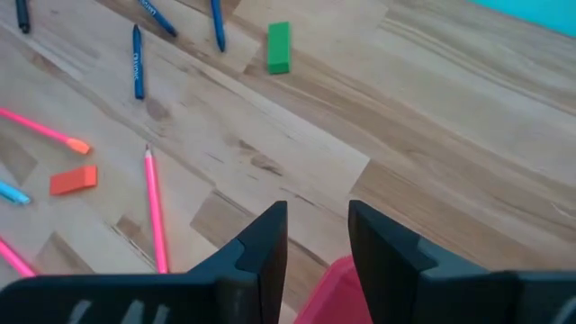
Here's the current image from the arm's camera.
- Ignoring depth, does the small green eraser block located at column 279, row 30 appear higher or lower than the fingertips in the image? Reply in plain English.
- In the image, the small green eraser block located at column 279, row 30 appears higher than the fingertips.
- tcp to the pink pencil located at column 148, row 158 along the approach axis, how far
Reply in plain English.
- The pink pencil located at column 148, row 158 lies ahead of the gripper tips, along the gripper axis, by 6.4in.
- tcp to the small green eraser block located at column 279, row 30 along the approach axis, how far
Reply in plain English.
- The small green eraser block located at column 279, row 30 lies ahead of the gripper tips, along the gripper axis, by 8.0in.
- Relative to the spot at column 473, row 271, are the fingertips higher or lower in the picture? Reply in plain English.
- The fingertips are higher in the picture.
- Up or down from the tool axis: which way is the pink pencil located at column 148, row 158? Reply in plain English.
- In the gripper's own frame, the vertical direction toward the pink pencil located at column 148, row 158 is down.
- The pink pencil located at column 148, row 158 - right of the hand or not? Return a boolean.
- False
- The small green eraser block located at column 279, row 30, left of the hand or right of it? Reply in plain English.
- Measured against the claw, the small green eraser block located at column 279, row 30 lies left.
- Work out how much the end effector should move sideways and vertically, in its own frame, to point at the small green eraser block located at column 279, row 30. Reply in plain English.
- To line the gripper up with the small green eraser block located at column 279, row 30 in its own frame, it should move 1.0in to the left and 3.0in up.
